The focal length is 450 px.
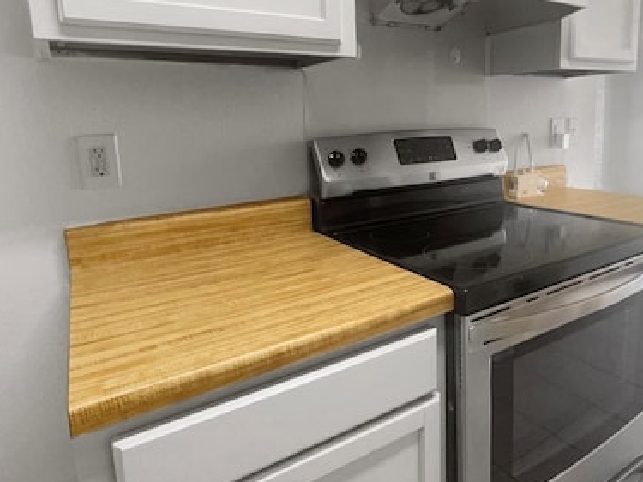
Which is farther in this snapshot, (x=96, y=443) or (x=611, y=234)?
(x=611, y=234)

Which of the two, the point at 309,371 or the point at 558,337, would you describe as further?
the point at 558,337

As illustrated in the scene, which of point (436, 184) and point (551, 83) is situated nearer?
point (436, 184)

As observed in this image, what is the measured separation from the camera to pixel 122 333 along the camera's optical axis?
783 millimetres

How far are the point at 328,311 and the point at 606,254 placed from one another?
71cm

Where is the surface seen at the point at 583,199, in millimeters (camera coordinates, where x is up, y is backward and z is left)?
(164, -1641, -1019)

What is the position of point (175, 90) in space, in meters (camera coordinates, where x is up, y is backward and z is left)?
(0.40, -1.16, 0.37)

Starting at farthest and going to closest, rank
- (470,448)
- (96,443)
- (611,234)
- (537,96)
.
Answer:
(537,96), (611,234), (470,448), (96,443)

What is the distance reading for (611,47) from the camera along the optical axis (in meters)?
1.46

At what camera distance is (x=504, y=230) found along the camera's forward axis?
1.26m

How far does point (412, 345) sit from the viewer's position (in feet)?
2.70

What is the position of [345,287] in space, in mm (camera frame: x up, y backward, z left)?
(-86, -908, -53)

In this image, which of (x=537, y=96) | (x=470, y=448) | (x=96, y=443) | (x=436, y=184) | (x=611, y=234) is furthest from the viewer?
(x=537, y=96)

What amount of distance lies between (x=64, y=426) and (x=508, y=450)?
3.55 ft

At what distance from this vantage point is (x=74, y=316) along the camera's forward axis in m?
0.86

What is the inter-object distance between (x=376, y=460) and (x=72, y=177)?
3.01ft

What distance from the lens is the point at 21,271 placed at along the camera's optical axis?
111cm

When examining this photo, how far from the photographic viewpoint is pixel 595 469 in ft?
3.81

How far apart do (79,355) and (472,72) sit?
1.51 m

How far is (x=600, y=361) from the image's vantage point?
3.66ft

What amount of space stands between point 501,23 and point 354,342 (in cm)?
131

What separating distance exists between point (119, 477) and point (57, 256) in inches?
26.3

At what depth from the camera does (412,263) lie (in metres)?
1.01
